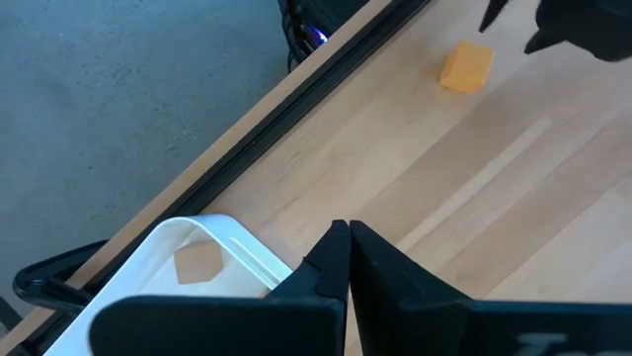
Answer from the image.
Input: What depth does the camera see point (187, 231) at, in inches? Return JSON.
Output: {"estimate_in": 10.9}
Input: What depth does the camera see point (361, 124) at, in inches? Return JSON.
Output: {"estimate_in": 11.7}
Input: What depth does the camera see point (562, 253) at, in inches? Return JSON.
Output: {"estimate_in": 11.8}
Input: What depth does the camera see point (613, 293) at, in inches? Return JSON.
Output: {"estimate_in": 11.9}
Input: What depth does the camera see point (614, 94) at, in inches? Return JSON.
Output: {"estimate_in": 11.5}
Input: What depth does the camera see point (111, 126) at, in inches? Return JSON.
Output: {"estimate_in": 44.9}
